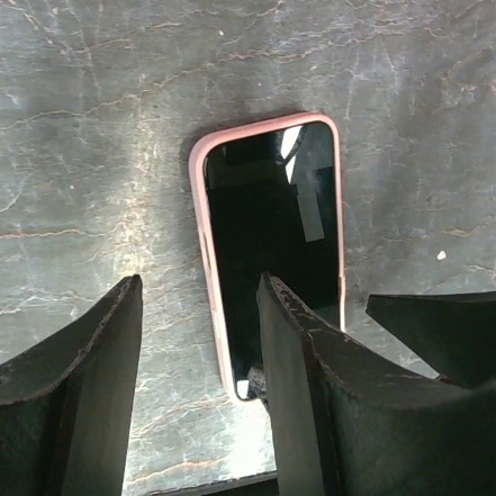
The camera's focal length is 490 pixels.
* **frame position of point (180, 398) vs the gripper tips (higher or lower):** lower
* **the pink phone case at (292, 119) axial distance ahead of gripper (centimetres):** 10
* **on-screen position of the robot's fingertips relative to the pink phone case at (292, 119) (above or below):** below
